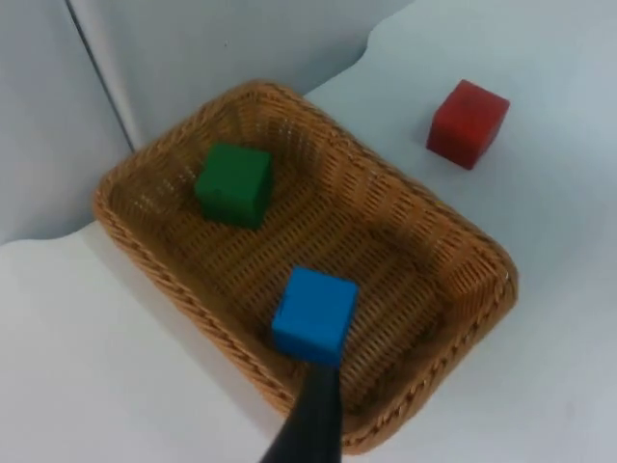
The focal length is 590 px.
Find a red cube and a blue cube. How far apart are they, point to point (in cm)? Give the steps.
Red cube: at (468, 121), depth ≈ 51.5 cm
Blue cube: at (313, 315), depth ≈ 41.0 cm
Difference in the image plane ≈ 20.6 cm
Depth difference = 51.5 − 41.0 = 10.5 cm
Distance = √(difference in the image plane² + depth difference²) = √(20.6² + 10.5²) = 23.1 cm
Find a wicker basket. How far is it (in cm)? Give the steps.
Position in the image: (345, 217)
Opposite edges: (171, 131), (443, 378)
Size in pixels = √((443 − 171)² + (378 − 131)²) = 367 px
Actual size ≈ 29.0 cm
Depth = focal length × actual size ÷ size in pixels = 590 × 29.0 ÷ 367 = 46.6 cm
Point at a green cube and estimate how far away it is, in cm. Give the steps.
Position in the image: (234, 183)
Opposite edges: (225, 223), (242, 148)
Size in pixels = √((242 − 225)² + (223 − 148)²) = 77 px
Actual size ≈ 6.5 cm
Depth = focal length × actual size ÷ size in pixels = 590 × 6.5 ÷ 77 = 49.8 cm
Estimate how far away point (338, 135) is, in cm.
48.6
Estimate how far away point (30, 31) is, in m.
0.396
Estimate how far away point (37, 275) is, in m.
0.499
